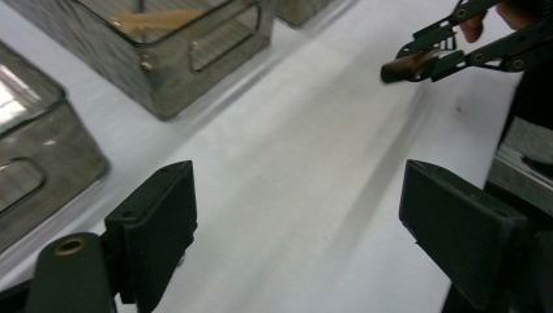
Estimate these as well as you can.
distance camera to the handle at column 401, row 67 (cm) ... 20.6
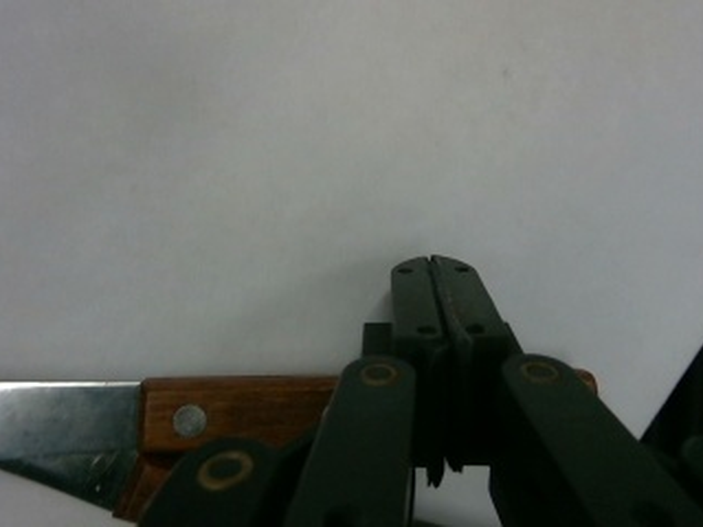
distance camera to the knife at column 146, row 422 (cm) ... 9.9
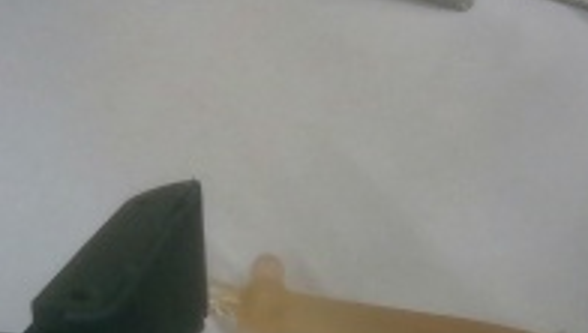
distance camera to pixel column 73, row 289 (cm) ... 7.3
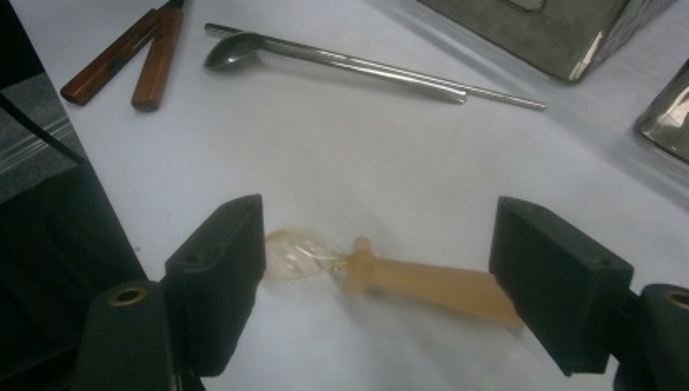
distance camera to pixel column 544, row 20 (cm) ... 19.4
